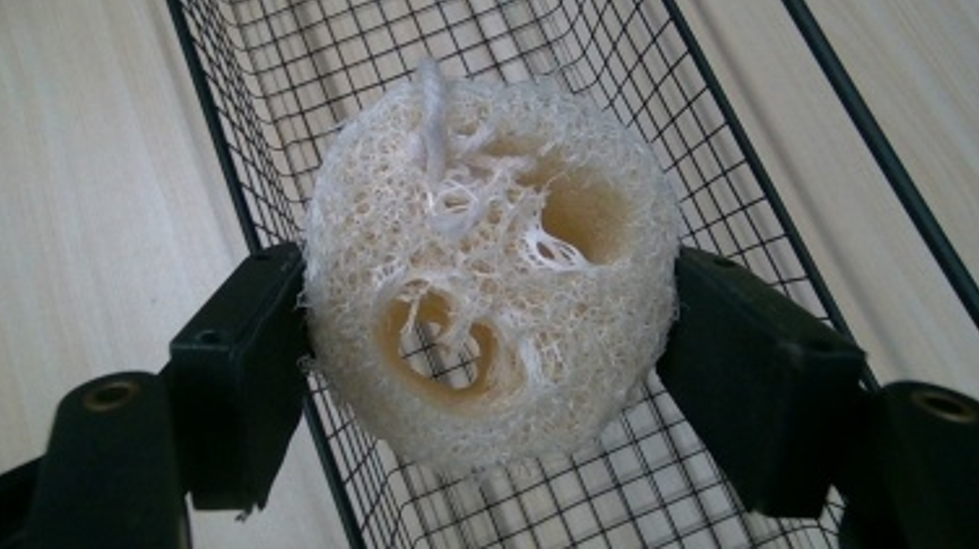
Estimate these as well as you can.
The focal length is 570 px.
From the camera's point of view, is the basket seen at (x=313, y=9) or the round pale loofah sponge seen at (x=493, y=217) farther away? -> basket
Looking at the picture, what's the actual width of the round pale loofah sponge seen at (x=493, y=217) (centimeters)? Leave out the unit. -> 5.0
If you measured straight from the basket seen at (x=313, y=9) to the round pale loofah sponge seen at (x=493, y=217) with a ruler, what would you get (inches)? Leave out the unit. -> 9.0
